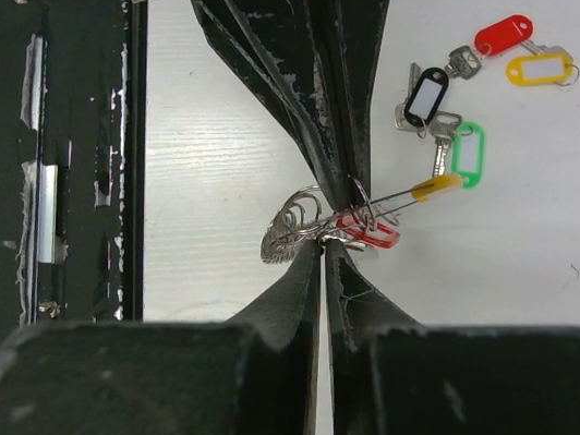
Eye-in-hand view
the yellow-tagged key located at (543,69) left-right relation to gripper: right
claw tip to the red-tagged key located at (505,34) distance (metres): 0.255
lateral correction for the green tag: right
the green tag along-axis offset from the fingertips (metres): 0.144
the yellow-tagged key located at (543,69) along-axis offset from the fingertips (metres): 0.194
